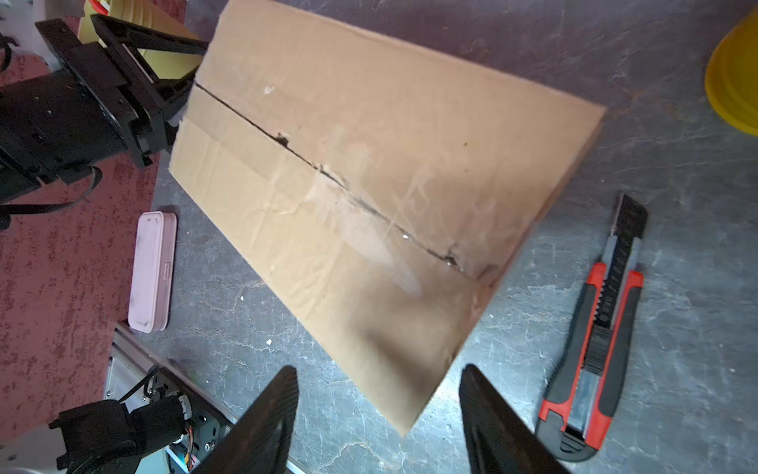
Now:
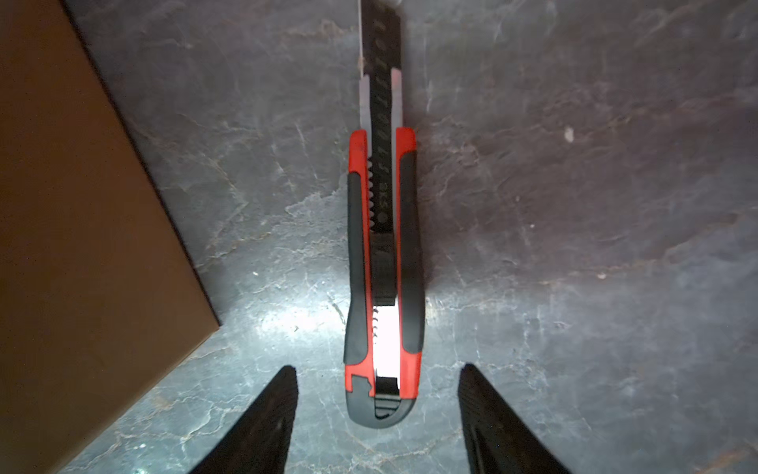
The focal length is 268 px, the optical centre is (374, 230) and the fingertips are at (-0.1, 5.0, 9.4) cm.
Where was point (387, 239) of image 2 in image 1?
[604, 331]
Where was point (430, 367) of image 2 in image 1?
[609, 439]
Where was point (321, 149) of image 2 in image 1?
[566, 262]
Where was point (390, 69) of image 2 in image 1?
[633, 237]
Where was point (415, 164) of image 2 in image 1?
[639, 295]
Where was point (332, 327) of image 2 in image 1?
[533, 372]
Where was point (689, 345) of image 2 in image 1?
out of view
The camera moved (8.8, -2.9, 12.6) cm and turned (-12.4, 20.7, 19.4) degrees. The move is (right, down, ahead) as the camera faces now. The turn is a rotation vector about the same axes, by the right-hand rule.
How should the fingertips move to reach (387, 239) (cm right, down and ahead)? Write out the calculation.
Same point in image 1: (604, 331)
Lens distortion: small
Without the rotation = (604, 331) rotated by (12.4, -20.7, -19.4) degrees = (475, 207)
Shift in x = 475 − 387 = 88 px
Pixels from centre = 475 − 374 = 101 px
Depth = (focal length × move right − pixels from centre × move ahead) / shift = (268 × 8.8 − 101 × 12.6) / 88 = (2358.4 − 1272.6) / 88 = 1085.8 / 88 = 12.3 cm
Right of the camera = (x − centre x) × depth / focal length = (387 − 374) × 12.3 / 268 = 0.6 cm
Down from the camera = (y − centre y) × depth / focal length = (239 − 230) × 12.3 / 268 = 0.4 cm
From the fingertips = (right, down, depth) − fingertips = (0.6, 0.4, 12.3) − (-0.1, 5.0, 9.4) = (0.7, -4.6, 2.9) cm
Would closing now pinch that exact spot? no
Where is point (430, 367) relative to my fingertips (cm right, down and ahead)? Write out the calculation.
Same point in image 1: (609, 439)
Lens distortion: small, but non-square pixels can throw off triangulation
Depth ≈ 14.9 cm
Right of the camera ≈ 3.2 cm
Down from the camera ≈ 7.2 cm
From the fingertips = (right, down, depth) − fingertips = (3.2, 7.2, 14.9) − (-0.1, 5.0, 9.4) = (3.3, 2.2, 5.5) cm
Would closing now pinch that exact spot? no
